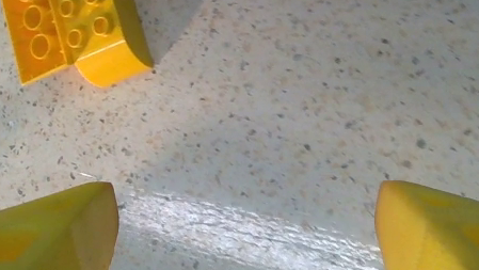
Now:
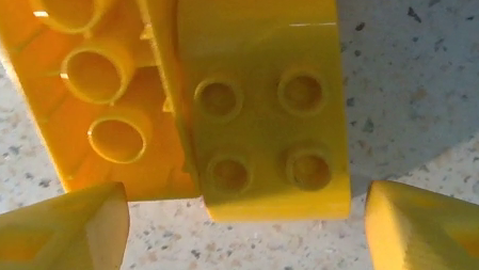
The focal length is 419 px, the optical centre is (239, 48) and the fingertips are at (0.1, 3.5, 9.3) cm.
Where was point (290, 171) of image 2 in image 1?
[91, 26]
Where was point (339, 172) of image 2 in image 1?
[117, 24]
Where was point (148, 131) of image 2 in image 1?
[50, 39]
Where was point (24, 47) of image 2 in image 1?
[12, 12]
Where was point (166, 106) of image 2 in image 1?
[53, 20]
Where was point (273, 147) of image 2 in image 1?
[87, 21]
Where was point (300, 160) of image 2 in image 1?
[96, 21]
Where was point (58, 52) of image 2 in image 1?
[23, 14]
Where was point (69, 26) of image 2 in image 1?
out of view
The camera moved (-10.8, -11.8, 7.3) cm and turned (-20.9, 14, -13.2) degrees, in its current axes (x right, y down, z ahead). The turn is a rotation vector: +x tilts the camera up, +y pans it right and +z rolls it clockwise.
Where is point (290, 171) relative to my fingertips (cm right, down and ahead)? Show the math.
Same point in image 1: (91, 26)
Lens distortion: small
With the camera's turn undone = (91, 26) rotated by (20.9, -14, 13.2) degrees = (-33, -210)
Shift in y = -210 - 171 = -381 px
Pixels from centre = -210 - 48 = -258 px
Depth = (focal length × move down - pixels from centre × move ahead) / shift = (419 × (-11.8) - (-258) × 7.3) / (-381) = (-4944.2 - (-1883.4)) / (-381) = -3060.8 / (-381) = 8.0 cm
Right of the camera = (x - centre x) × depth / focal length = (290 - 239) × 8.0 / 419 = 1.0 cm
Down from the camera = (y - centre y) × depth / focal length = (171 - 48) × 8.0 / 419 = 2.3 cm
Offset = (right, down, depth) - fingertips = (1.0, 2.3, 8.0) - (0.1, 3.5, 9.3) = (0.9, -1.2, -1.3) cm
Between the fingers? maybe
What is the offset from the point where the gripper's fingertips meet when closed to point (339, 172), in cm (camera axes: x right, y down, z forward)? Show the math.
Same point in image 1: (117, 24)
Lens distortion: small
With the camera's turn undone = (117, 24) rotated by (20.9, -14, 13.2) degrees = (4, -202)
Shift in y = -202 - 172 = -374 px
Pixels from centre = -202 - 48 = -250 px
Depth = (focal length × move down - pixels from centre × move ahead) / shift = (419 × (-11.8) - (-250) × 7.3) / (-374) = (-4944.2 - (-1825)) / (-374) = -3119.2 / (-374) = 8.3 cm
Right of the camera = (x - centre x) × depth / focal length = (339 - 239) × 8.3 / 419 = 2.0 cm
Down from the camera = (y - centre y) × depth / focal length = (172 - 48) × 8.3 / 419 = 2.5 cm
Offset = (right, down, depth) - fingertips = (2.0, 2.5, 8.3) - (0.1, 3.5, 9.3) = (1.9, -1.0, -1.0) cm
Between the fingers? maybe
